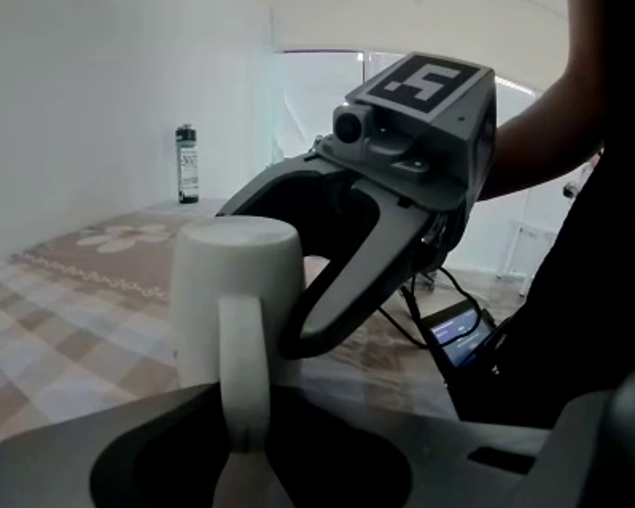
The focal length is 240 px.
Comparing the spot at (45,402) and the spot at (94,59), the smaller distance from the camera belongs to the spot at (45,402).
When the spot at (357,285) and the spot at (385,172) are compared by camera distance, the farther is the spot at (385,172).
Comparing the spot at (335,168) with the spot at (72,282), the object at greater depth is the spot at (72,282).
